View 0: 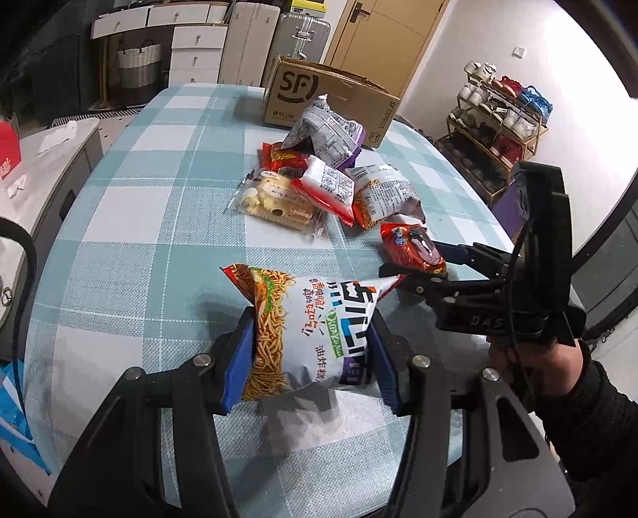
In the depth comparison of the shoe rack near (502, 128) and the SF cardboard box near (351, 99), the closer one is the SF cardboard box.
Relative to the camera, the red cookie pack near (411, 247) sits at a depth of 230 mm.
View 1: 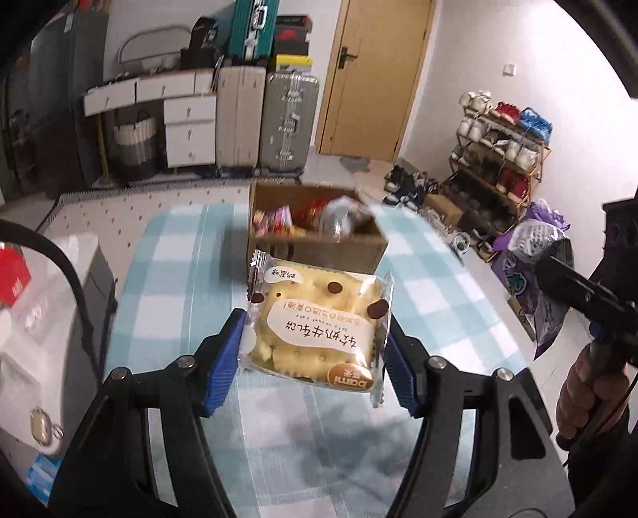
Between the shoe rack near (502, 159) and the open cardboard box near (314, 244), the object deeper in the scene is the shoe rack.
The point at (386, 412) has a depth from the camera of 285 mm.
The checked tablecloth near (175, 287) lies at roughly 394 mm from the camera.
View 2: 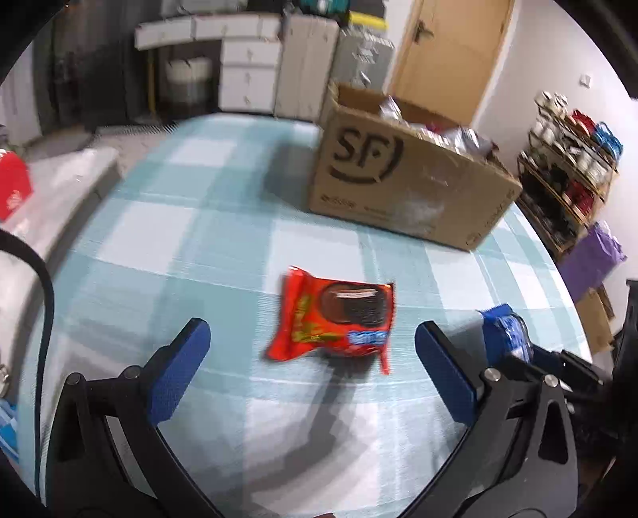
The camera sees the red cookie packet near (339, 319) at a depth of 152 mm.
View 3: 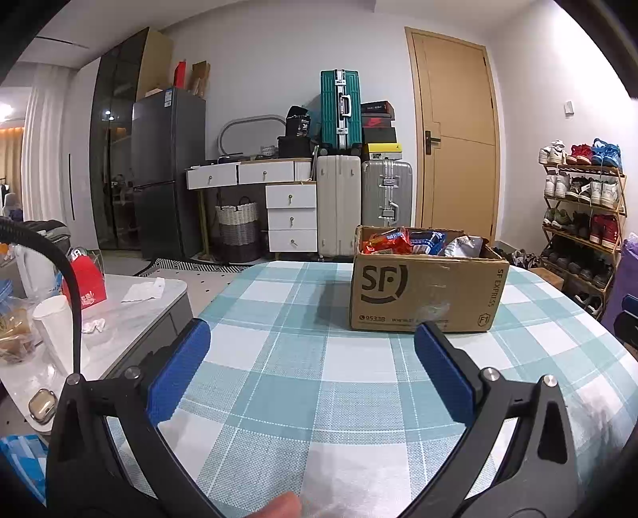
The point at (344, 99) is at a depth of 1748 mm.
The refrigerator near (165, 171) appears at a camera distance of 1964 mm.
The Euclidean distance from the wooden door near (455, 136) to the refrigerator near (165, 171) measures 3072 mm.
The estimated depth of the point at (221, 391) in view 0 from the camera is 64 mm.
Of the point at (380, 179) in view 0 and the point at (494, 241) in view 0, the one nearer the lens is the point at (380, 179) in view 0.
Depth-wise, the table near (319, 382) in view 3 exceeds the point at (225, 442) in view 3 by 84 mm.
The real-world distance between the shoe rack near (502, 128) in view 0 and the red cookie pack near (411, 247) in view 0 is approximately 2128 mm.
